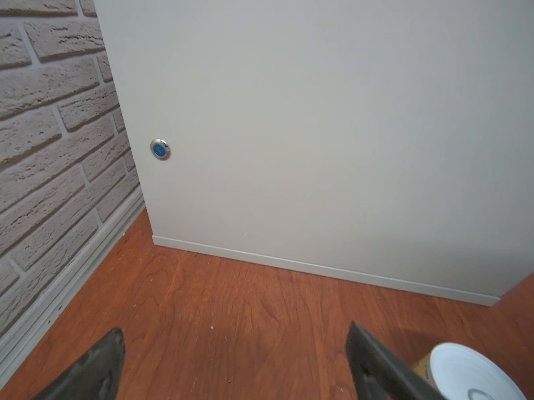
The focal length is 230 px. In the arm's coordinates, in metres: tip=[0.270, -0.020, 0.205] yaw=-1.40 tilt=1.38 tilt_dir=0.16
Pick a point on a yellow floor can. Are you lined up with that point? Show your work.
Yellow floor can: at (469, 374)
Spot straight below the gripper: below the image
Gap right in the image ~ 0.231 m
Gap up in the image ~ 0.034 m
Image right, in the arm's axes = (cos(yaw), sin(yaw)) = (cos(-1.40), sin(-1.40)) = (0.170, -0.985)
Image up, in the arm's axes = (-sin(yaw), cos(yaw)) = (0.985, 0.170)
Move = gap right * image right + gap up * image up = 0.231 * (0.170, -0.985) + 0.034 * (0.985, 0.170) = (0.073, -0.222) m
New position = tip + move = (0.270, -0.020) + (0.073, -0.222) = (0.343, -0.242) m
Length of the move = sqrt(0.073**2 + (-0.222)**2) = 0.234 m
Lined up (within 0.02 m)? 0.234 >= 0.02, so no
